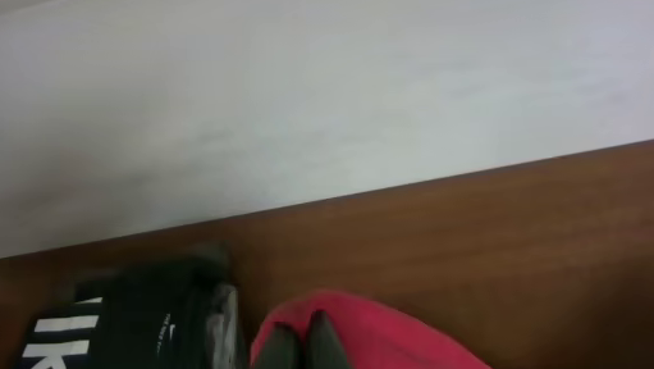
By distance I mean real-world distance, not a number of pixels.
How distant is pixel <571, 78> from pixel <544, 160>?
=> 15 centimeters
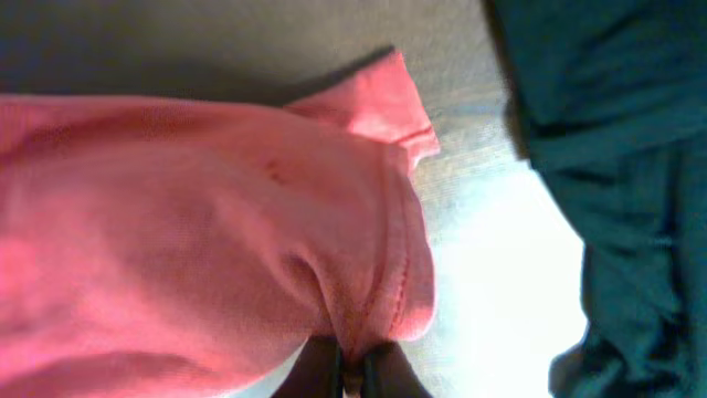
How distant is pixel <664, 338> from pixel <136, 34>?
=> 41 centimeters
